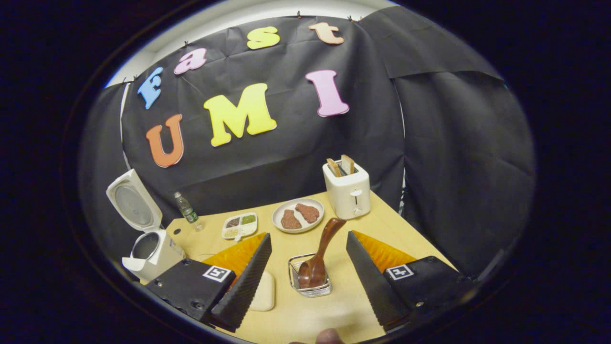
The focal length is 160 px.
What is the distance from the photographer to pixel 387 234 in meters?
0.389

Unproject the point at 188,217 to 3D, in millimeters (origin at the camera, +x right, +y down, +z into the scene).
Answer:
(-534, 215, 511)

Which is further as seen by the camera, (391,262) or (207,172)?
(207,172)

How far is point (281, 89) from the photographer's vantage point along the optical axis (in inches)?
26.65

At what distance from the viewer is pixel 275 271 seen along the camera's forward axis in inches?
13.44

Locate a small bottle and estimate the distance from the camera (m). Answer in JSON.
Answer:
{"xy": [186, 210], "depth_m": 0.508}

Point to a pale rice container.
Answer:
[266, 292]

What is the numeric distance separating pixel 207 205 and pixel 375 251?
3.022 feet

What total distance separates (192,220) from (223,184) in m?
0.287

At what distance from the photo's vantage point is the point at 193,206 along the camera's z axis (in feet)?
2.390

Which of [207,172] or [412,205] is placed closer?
[207,172]

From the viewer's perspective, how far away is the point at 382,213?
0.488 metres

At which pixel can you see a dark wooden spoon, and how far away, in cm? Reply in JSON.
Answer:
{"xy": [321, 250], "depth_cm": 25.6}

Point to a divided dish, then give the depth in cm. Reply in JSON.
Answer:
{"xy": [240, 226], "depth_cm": 56.3}

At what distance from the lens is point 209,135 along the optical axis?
663mm

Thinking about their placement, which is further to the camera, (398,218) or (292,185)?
(292,185)

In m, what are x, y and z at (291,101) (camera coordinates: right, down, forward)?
(-0.080, -0.430, 0.701)

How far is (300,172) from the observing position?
812 millimetres

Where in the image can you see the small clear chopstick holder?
(309, 285)

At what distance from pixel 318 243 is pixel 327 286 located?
0.210 m

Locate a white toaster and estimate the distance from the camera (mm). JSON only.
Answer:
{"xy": [348, 189], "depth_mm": 459}

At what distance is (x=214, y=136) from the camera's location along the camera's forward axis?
674mm

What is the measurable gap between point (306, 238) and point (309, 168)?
44.8 centimetres
